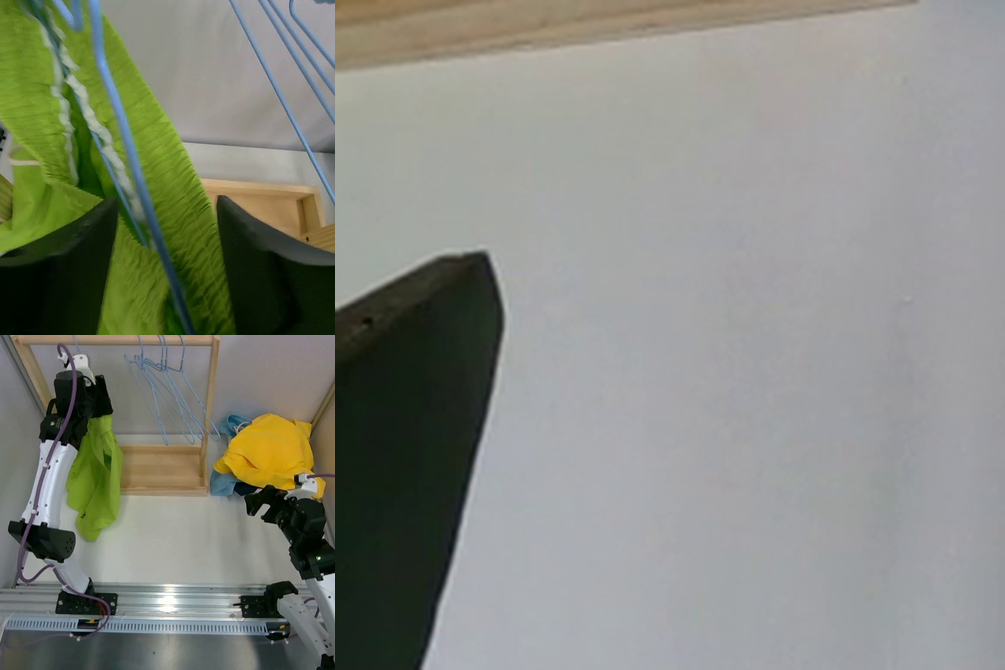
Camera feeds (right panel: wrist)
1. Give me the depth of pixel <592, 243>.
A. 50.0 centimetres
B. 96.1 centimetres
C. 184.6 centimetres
A. 50.0 centimetres
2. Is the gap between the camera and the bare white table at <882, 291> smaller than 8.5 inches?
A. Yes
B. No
B. No
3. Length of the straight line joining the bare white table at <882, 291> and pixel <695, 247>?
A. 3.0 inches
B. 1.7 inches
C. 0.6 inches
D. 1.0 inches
A. 3.0 inches
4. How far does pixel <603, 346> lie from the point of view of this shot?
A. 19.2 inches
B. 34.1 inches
A. 19.2 inches
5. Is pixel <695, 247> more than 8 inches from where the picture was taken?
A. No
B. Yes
B. Yes
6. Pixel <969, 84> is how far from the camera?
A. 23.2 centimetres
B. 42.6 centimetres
B. 42.6 centimetres
